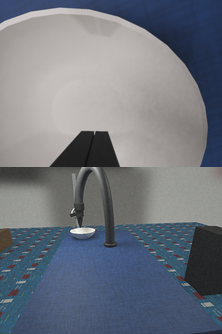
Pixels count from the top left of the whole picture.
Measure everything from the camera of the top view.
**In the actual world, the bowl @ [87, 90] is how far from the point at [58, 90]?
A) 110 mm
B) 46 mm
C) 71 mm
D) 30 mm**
D) 30 mm

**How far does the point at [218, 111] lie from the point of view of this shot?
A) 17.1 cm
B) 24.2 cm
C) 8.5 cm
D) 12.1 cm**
A) 17.1 cm

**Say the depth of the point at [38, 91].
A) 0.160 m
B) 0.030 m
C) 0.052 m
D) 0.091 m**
A) 0.160 m

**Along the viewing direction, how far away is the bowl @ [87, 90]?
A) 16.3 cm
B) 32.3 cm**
A) 16.3 cm

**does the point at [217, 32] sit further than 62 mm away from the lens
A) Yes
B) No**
A) Yes

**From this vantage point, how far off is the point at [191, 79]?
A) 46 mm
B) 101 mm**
B) 101 mm

